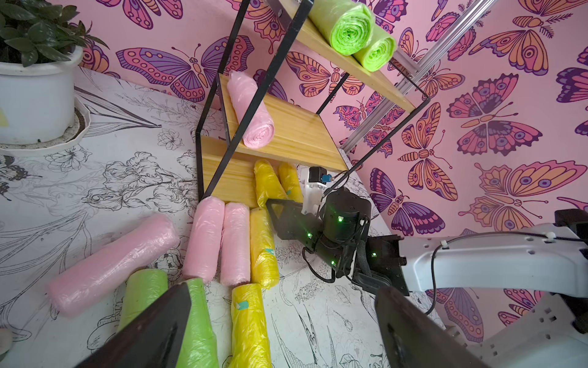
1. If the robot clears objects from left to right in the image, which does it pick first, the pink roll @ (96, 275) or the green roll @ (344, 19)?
The pink roll
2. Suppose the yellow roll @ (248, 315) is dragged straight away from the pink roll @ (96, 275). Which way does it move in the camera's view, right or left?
Right
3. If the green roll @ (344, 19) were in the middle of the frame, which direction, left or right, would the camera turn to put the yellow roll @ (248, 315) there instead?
Left
